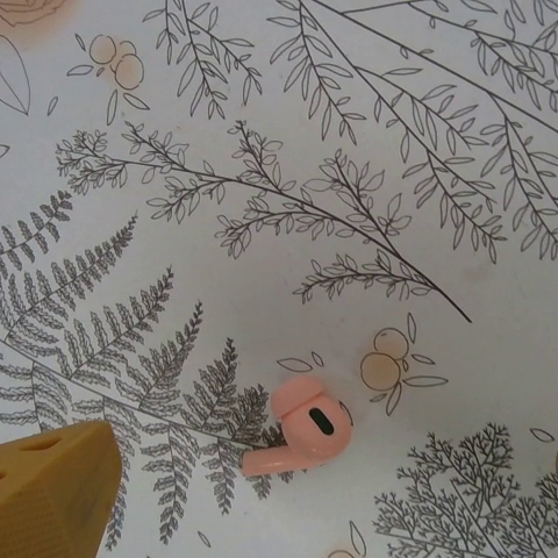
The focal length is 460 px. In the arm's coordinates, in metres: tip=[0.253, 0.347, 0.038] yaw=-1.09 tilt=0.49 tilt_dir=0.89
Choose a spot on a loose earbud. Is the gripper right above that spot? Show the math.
Loose earbud: at (306, 428)
Going straight down, the gripper lands at: (350, 423)
Error right in the picture ≈ -0.009 m
Error up in the picture ≈ -0.001 m
Picture right, in the arm's axes = (cos(yaw), sin(yaw)) = (cos(-1.09), sin(-1.09)) = (0.462, -0.887)
Picture up, in the arm's axes = (-sin(yaw), cos(yaw)) = (0.887, 0.462)
Move = error right × picture right + error up × picture up = -0.009 × (0.462, -0.887) + (-0.001) × (0.887, 0.462) = (-0.005, 0.008) m
Target = tip + move = (0.253, 0.347) + (-0.005, 0.008) = (0.248, 0.355) m
Length of the move = √((-0.005)² + 0.008²) = 0.009 m
Lined up (within 0.02 m)? 0.009 < 0.02, so yes
